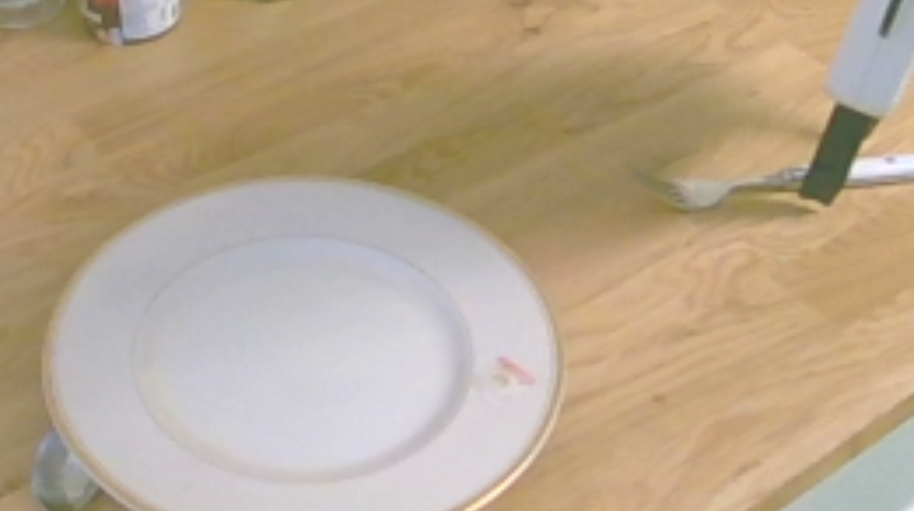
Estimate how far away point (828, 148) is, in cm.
75.7
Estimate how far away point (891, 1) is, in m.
0.65
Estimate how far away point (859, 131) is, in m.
0.74
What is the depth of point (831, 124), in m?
0.74
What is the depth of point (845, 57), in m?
0.68
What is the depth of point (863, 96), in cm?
68.1
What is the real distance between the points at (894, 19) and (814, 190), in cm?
15.5
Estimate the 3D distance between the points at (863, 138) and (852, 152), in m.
0.01
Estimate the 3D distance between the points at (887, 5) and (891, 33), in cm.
1.8
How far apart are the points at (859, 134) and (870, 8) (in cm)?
10.1
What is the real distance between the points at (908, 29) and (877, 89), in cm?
3.4
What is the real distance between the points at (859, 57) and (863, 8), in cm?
2.5
